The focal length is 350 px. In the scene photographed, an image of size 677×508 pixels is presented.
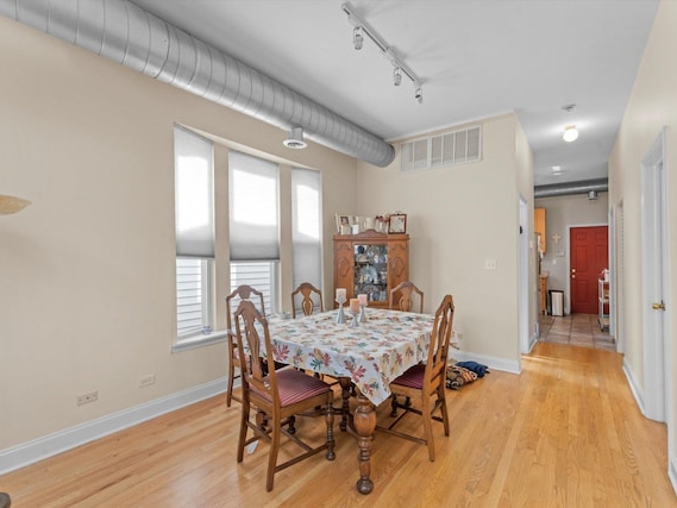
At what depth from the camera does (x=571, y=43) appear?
267cm

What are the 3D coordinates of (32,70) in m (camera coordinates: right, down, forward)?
(-1.97, -1.18, 2.29)

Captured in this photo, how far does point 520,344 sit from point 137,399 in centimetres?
407

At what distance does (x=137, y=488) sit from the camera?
2053 millimetres

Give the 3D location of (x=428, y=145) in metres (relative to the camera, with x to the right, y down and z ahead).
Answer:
(1.18, -1.41, 4.63)

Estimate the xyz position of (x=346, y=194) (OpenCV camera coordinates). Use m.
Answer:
(0.12, -0.86, 5.11)

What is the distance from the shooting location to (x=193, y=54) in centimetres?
243

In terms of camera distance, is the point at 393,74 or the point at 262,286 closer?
the point at 393,74

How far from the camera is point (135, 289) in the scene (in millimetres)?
2835

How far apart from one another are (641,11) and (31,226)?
13.8 ft

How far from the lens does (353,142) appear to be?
13.3 feet

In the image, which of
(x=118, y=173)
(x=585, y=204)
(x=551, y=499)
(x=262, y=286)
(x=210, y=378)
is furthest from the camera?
(x=585, y=204)

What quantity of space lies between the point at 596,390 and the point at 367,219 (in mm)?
3055

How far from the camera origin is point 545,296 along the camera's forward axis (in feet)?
26.3

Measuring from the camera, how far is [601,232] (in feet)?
25.4

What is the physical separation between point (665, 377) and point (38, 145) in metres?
4.78

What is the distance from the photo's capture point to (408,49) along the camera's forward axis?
2751mm

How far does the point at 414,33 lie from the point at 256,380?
2.61 m

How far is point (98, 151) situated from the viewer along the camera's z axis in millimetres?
2610

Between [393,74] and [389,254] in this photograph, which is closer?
[393,74]

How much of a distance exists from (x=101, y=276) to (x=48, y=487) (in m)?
1.32

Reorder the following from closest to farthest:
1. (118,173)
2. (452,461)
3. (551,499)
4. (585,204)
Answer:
1. (551,499)
2. (452,461)
3. (118,173)
4. (585,204)

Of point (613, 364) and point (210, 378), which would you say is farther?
point (613, 364)
